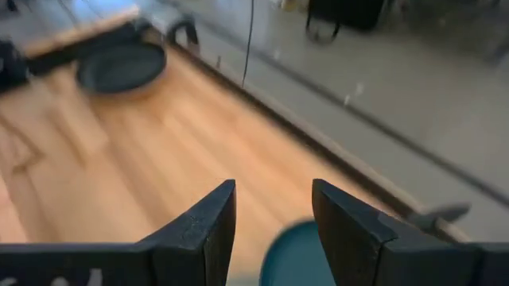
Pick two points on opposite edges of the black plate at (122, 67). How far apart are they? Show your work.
Real size: about 18.8 cm
Opposite edges: (76, 78), (166, 59)
Size in pixels = sqrt((166 - 76)^2 + (78 - 59)^2) = 92 px
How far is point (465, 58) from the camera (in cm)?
211.8
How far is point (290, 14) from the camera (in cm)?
263.2
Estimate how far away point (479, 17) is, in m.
2.48
